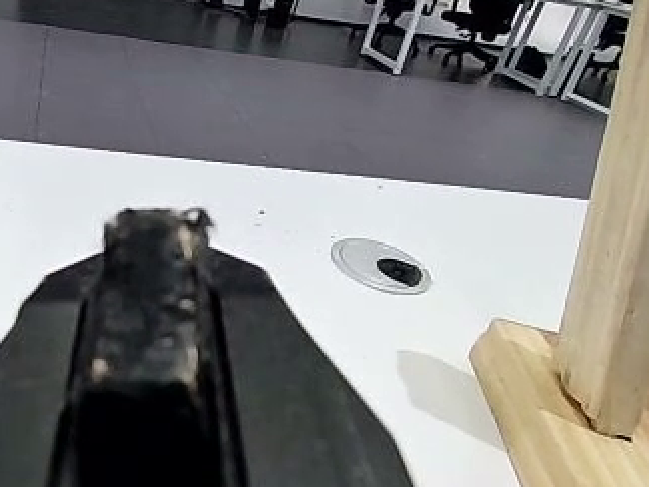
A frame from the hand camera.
Input: Pixel (207, 259) is less than 40 millimetres from camera, true?
Output: nope
Input: Quick one: depth of pixel (439, 309) (millimetres)? Roughly is fine.
Output: Roughly 354 millimetres.
Input: Under 30 millimetres from the camera, pixel (291, 317)?
Output: nope
Input: what is distance of pixel (387, 341) to the camera
(in millimetres) Roughly is fine.
Output: Around 310 millimetres.
Input: camera to pixel (113, 183) distance pls
(in millimetres) Roughly is fine.
Output: Looks like 378 millimetres.
Input: what is distance of pixel (621, 253) to the camera
(in millimetres) Roughly is fine.
Output: Looks like 248 millimetres.
